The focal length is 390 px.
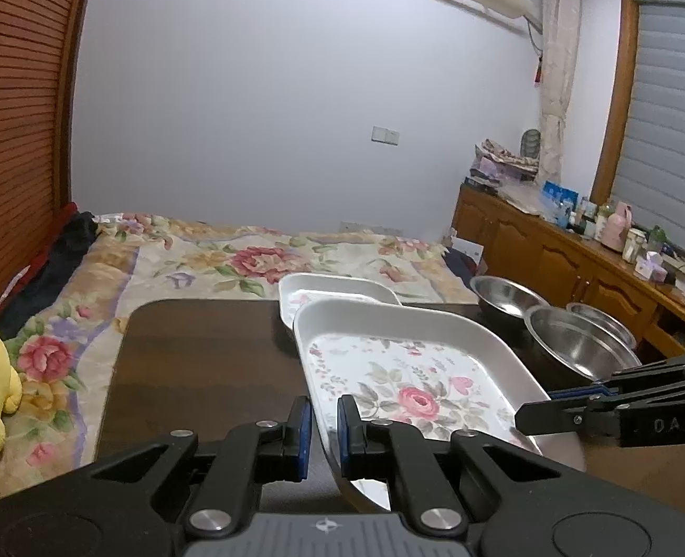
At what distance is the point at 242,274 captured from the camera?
113.3 cm

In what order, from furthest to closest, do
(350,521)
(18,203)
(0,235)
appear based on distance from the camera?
(18,203) > (0,235) > (350,521)

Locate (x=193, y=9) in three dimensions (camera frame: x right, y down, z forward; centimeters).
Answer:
(-74.8, -142.6, 158.0)

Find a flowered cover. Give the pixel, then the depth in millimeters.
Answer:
(231, 261), 1196 millimeters

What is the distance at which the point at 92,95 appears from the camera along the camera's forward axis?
1.61 metres

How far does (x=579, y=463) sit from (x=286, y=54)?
216.0 cm

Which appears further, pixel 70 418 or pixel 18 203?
pixel 18 203

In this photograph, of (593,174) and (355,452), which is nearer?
(355,452)

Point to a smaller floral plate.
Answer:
(335, 290)

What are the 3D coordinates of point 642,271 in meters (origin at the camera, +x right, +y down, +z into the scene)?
(1.246, -0.064, 1.279)

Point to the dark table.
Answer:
(199, 360)

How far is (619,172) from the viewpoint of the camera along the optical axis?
171.8 centimetres

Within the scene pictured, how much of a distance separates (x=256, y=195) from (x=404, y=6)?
1.43 m

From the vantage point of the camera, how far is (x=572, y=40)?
69.03 inches

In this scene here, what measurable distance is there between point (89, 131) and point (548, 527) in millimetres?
2312

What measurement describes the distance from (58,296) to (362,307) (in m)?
0.82

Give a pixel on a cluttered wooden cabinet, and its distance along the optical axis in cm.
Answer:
[587, 261], 147.6 cm

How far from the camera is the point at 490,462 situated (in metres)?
0.08

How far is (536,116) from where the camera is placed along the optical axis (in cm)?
230.4

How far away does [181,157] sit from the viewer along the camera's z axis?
191.9cm

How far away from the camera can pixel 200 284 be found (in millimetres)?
1017
